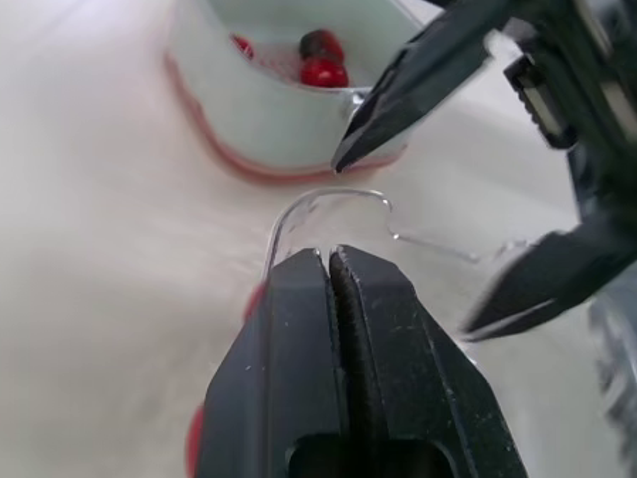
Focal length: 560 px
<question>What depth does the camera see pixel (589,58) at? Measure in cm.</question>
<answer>15.8 cm from the camera.</answer>
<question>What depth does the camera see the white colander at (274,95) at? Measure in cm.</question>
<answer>27.1 cm from the camera.</answer>
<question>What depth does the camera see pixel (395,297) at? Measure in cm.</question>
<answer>7.4 cm from the camera.</answer>
